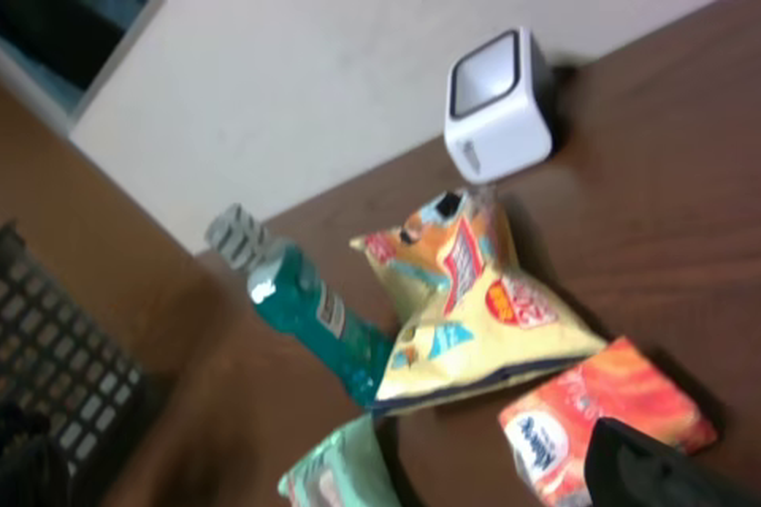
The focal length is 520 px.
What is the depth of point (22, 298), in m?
0.551
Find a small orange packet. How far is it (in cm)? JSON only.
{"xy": [614, 387], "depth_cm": 22.7}
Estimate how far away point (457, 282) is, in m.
0.342
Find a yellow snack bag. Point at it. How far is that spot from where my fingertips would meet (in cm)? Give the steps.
Where the fingertips would meet: pixel (314, 471), depth ~ 9.5 cm
Yellow snack bag: pixel (508, 338), depth ~ 27.8 cm
Forward = object depth - fingertip depth = 27.8 - 9.5 = 18.3 cm
Right of the fingertips ~ 10.4 cm
Down from the fingertips ~ -0.5 cm
Total distance = sqrt(forward**2 + right**2 + down**2) = sqrt(18.3**2 + 10.4**2 + (-0.5)**2) = 21.1 cm
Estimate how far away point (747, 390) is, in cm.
21.6
